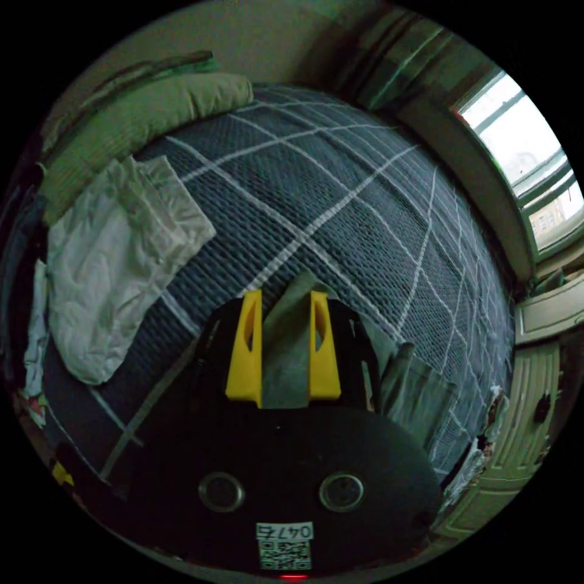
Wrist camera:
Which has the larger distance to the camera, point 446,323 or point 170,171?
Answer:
Point 446,323
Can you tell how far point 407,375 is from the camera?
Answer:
19.6 centimeters
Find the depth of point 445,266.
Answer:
30.5 centimeters
